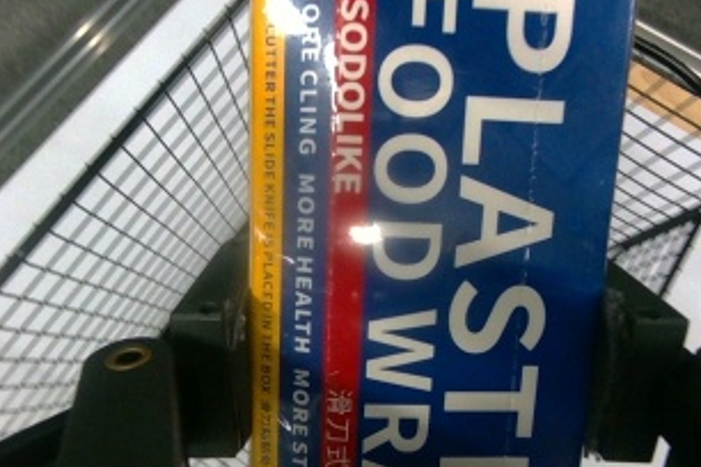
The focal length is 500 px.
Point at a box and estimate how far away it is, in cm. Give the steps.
Position in the image: (438, 78)
Endpoints: (253, 243), (603, 243)
Size in the image = 603 - 253 = 350 px
Actual size ≈ 4.7 cm
Distance = focal length · actual size / size in the image = 500 · 4.7 / 350 = 6.7 cm
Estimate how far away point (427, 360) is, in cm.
6.7
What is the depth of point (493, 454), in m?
0.069
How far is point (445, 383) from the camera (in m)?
0.068
